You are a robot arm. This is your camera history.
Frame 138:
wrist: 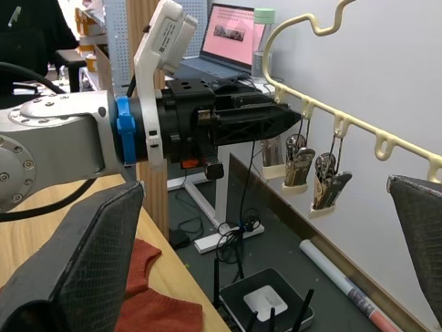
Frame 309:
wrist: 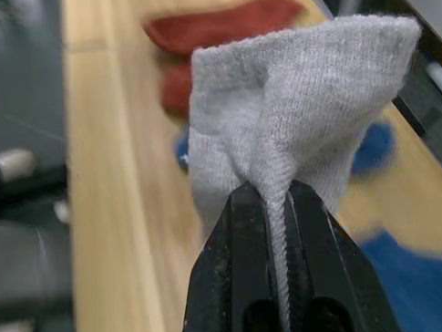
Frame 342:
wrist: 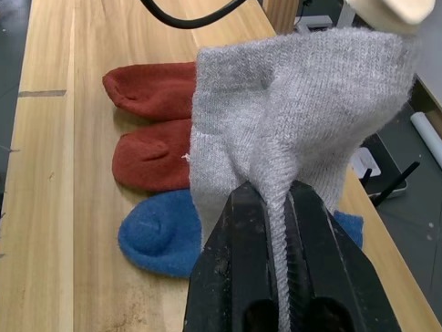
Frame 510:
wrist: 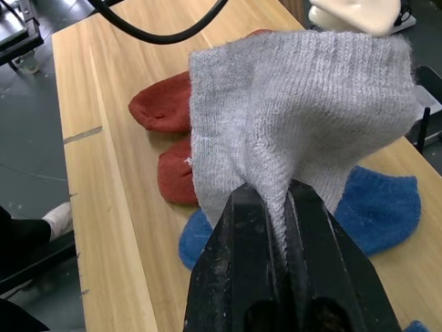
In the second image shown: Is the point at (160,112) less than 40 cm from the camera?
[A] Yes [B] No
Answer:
[A] Yes
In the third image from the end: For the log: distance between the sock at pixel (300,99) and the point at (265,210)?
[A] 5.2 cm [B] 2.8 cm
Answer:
[B] 2.8 cm
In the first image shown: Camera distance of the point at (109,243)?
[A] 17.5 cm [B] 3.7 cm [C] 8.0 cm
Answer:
[C] 8.0 cm
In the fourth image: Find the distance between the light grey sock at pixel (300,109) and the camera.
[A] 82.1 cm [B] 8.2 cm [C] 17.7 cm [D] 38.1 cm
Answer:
[B] 8.2 cm
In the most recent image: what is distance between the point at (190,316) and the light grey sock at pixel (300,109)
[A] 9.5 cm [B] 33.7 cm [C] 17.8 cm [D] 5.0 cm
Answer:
[D] 5.0 cm
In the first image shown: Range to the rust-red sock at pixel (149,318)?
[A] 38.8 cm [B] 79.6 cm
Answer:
[A] 38.8 cm
